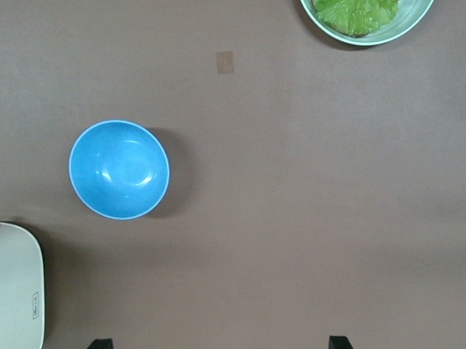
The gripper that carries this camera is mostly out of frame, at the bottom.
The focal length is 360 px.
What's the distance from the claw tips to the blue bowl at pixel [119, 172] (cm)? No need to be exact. 42 cm away.
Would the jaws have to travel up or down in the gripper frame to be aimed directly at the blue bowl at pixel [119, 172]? It's up in the gripper's frame.
